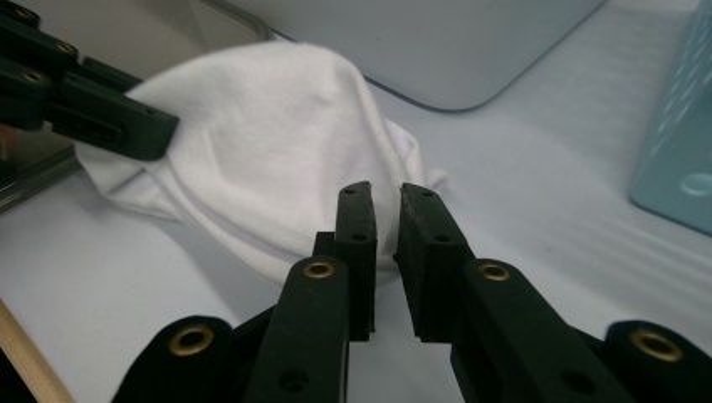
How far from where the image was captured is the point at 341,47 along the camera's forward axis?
20.2cm

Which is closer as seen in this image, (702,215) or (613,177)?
(702,215)

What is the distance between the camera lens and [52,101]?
129 millimetres

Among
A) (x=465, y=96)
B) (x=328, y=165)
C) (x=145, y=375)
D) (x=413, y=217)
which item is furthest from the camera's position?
(x=465, y=96)

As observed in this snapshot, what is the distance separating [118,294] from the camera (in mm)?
140

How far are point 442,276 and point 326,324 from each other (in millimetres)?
29

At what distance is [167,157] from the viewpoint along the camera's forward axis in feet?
0.494

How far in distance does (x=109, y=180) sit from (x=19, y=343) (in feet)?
0.220

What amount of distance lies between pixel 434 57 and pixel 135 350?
0.165 metres

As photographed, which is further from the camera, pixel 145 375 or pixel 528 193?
pixel 528 193

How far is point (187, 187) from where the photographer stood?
0.458 ft

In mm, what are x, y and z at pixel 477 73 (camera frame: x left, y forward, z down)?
(-56, 165, -58)

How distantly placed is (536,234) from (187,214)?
0.454 ft

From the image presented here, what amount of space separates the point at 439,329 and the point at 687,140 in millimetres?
110

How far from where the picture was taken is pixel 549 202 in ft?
0.498

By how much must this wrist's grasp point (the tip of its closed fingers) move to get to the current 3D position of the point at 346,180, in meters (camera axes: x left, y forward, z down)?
(0.012, 0.008, -0.013)

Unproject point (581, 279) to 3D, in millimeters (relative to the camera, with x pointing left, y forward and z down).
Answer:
(-82, 131, 28)

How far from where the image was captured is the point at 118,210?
16.4cm

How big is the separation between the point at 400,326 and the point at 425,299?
2.15 inches

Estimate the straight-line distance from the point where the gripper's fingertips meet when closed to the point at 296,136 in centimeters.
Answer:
4.6

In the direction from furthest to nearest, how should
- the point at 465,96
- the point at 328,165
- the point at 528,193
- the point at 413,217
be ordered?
the point at 465,96, the point at 528,193, the point at 328,165, the point at 413,217

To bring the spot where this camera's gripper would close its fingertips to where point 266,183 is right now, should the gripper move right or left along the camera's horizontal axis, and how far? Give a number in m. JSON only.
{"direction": "left", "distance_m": 0.040}

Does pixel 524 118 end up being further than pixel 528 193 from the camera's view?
Yes

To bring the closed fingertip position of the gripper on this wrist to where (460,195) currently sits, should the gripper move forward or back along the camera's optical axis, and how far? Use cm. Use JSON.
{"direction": "forward", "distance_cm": 4.4}

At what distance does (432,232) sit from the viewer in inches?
3.01

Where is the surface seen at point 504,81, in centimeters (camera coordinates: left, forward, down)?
(-7.5, 18.4, -6.1)

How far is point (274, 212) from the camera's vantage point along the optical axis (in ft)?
0.402
